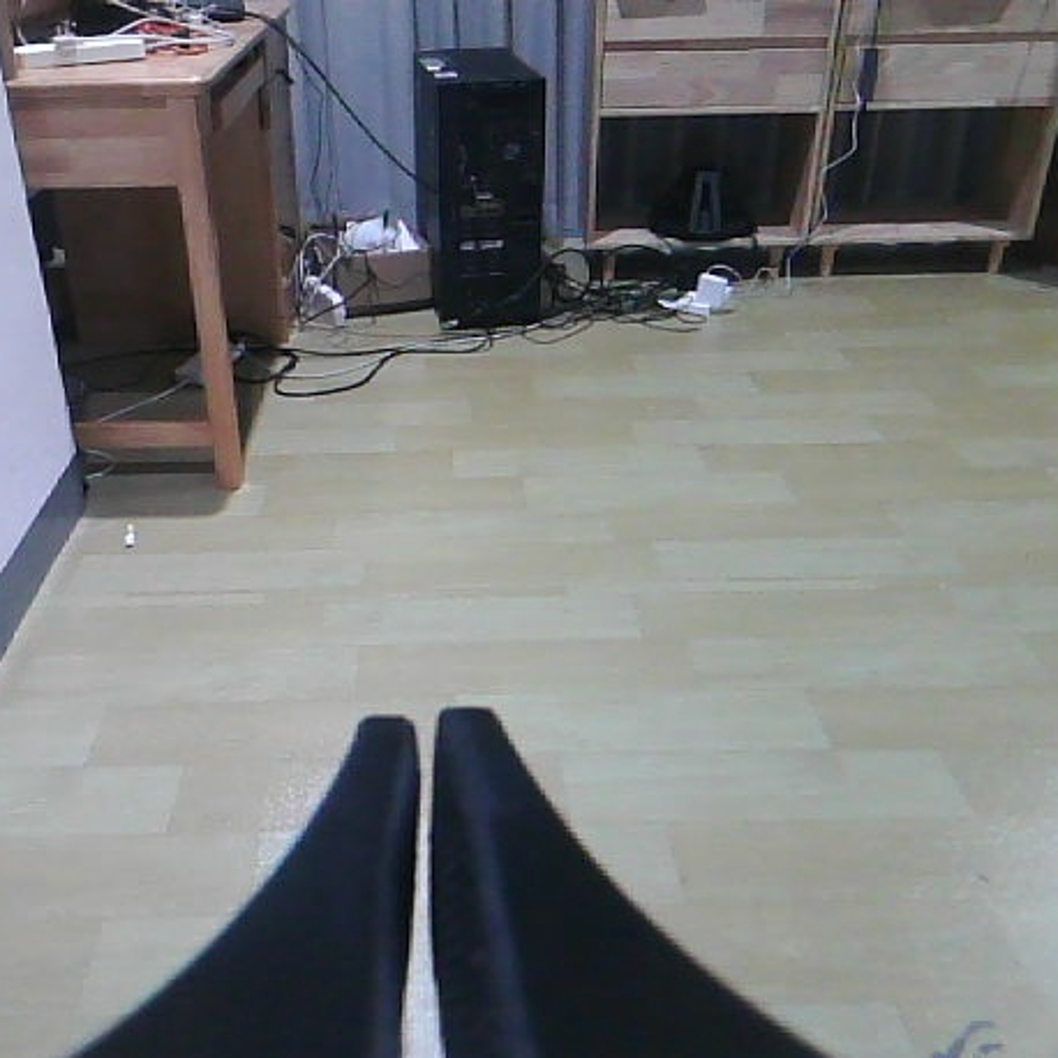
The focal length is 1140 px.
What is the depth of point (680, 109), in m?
2.930
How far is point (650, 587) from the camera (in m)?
1.818
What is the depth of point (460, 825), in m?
0.093
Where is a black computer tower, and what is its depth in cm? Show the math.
Position in the image: (481, 102)
Edges: (479, 49), (479, 326)
Size in pixels = 326 - 49 = 277 px
Real size ≈ 68.2 cm
Depth = focal length * real size / size in pixels = 1140 * 68.2 / 277 = 280.7 cm
